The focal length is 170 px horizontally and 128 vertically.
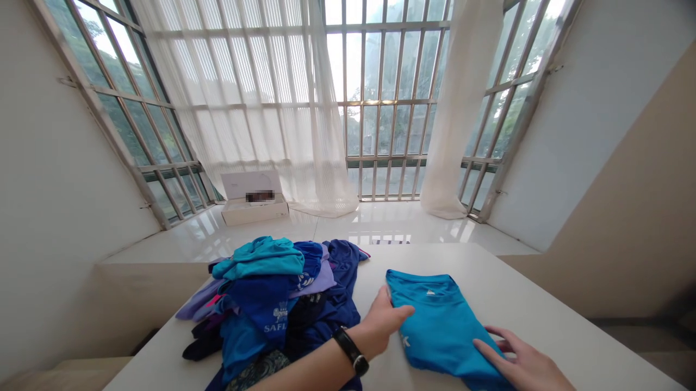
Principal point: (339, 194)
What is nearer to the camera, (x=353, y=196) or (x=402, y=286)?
(x=402, y=286)

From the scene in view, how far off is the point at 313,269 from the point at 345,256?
18.0 cm

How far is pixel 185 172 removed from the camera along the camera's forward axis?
3.701 ft

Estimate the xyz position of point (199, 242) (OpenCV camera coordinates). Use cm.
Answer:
(-103.2, 47.0, 124.5)

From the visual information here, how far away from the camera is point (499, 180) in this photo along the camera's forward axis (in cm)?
80.5

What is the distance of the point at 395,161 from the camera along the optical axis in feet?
3.819

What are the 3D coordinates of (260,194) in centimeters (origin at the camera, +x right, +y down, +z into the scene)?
(-55.3, 0.3, 118.4)

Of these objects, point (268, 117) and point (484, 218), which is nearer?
point (484, 218)

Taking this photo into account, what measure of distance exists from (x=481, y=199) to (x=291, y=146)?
118.5 centimetres

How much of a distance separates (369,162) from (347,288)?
38.34 inches

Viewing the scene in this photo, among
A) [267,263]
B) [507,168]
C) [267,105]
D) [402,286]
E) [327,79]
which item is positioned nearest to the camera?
[267,263]

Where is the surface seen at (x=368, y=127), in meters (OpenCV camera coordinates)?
(0.192, -0.570, 1.087)

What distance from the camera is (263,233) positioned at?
158.9 centimetres

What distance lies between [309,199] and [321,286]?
83.2cm

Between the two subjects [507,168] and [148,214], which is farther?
[148,214]

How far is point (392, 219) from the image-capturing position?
1375 millimetres

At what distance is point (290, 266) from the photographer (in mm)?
384

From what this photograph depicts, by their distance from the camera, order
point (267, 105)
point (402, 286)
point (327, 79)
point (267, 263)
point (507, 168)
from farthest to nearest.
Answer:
point (267, 105) > point (327, 79) > point (507, 168) > point (402, 286) > point (267, 263)

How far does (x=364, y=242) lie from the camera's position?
1532 mm

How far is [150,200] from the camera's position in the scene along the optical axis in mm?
909

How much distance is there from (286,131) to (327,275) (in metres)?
1.029

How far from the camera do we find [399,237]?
1477 mm

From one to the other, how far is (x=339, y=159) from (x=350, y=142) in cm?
20.5
